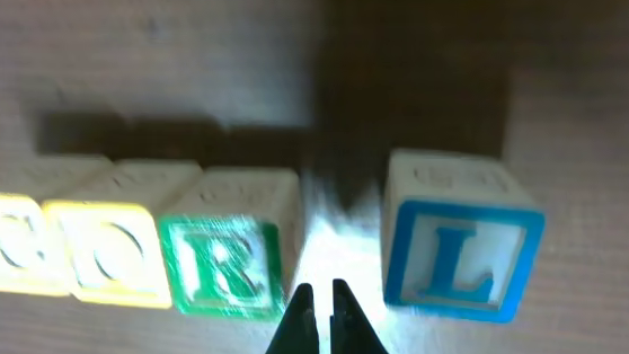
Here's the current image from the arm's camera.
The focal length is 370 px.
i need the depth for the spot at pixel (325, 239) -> 11.6 centimeters
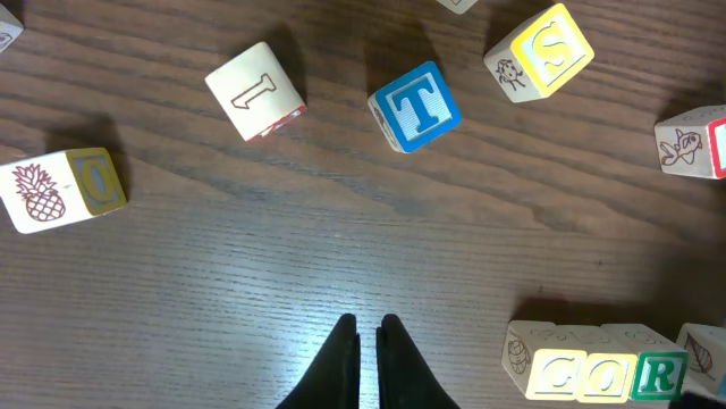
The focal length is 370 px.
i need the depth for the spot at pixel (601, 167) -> 20.5 centimeters
